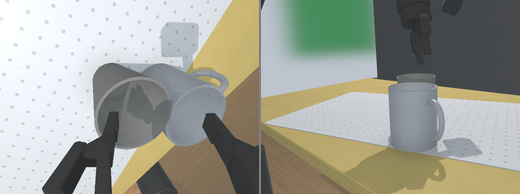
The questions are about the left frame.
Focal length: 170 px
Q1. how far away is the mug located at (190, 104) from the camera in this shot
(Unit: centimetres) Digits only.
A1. 28.2

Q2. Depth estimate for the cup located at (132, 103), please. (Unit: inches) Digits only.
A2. 9.9

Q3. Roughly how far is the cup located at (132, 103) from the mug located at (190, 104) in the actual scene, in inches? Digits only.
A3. 4.1

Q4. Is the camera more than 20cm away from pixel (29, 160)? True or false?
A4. true

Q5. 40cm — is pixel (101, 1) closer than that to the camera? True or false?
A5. true

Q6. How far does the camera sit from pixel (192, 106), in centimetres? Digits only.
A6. 27.8

